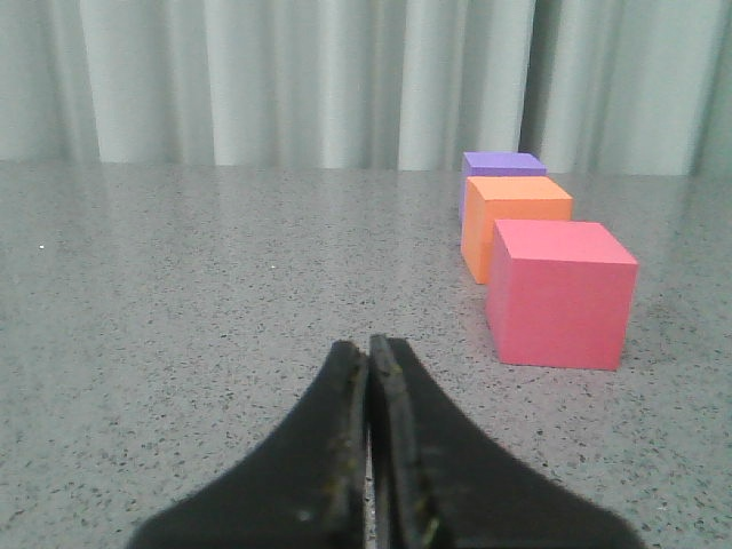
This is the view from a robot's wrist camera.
### Which of the two, the surface at column 553, row 368 or the surface at column 158, row 63, is further from the camera?
surface at column 158, row 63

### From the camera's point of view, is the surface at column 380, row 152 or the surface at column 263, row 383 farther away?
surface at column 380, row 152

### Looking at this photo, is the surface at column 378, row 383 or the surface at column 703, row 432 farther from where the picture was taken?
surface at column 703, row 432

### What is the distance between the surface at column 380, row 152 and the surface at column 703, row 432, measured point to point? Use centimeters.
53.6

